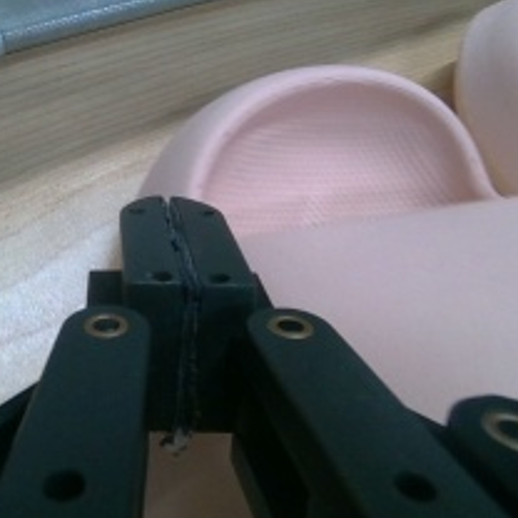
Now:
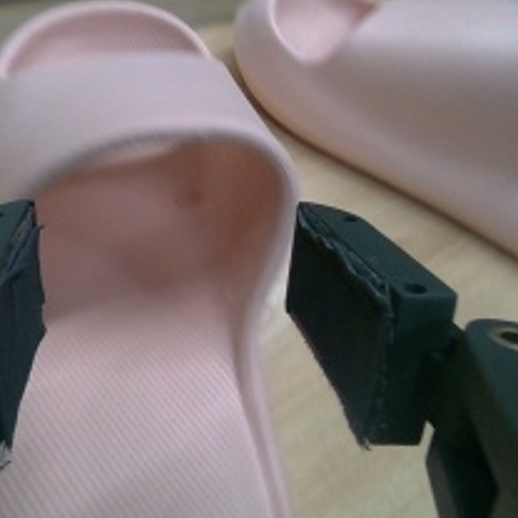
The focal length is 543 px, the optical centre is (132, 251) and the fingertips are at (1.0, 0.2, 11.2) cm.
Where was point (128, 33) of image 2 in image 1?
[356, 113]
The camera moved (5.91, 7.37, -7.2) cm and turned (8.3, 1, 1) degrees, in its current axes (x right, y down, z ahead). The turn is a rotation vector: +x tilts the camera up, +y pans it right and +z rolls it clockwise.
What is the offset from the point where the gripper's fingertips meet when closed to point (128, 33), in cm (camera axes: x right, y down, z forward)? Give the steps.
Match in image 1: (356, 113)
Lens distortion: small
Corrected for the turn = (356, 113) rotated by (-8.3, -1, -1) degrees = (338, 191)
Shift in x = 338 - 128 = 210 px
Pixels from centre = 338 - 132 = 206 px
Depth = (focal length * move right - pixels from centre * move ahead) / shift = (543 * 5.91 - 206 * (-7.2)) / 210 = (3209.13 - (-1483.2)) / 210 = 4692.33 / 210 = 22.3 cm
Right of the camera = (x - centre x) * depth / focal length = (128 - 132) * 22.3 / 543 = -0.2 cm
Down from the camera = (y - centre y) * depth / focal length = (33 - 251) * 22.3 / 543 = -9.0 cm
From the fingertips = (right, down, depth) - fingertips = (-0.2, -9.0, 22.3) - (1.0, 0.2, 11.2) = (-1.2, -9.2, 11.1) cm
Would closing now pinch that exact spot? no
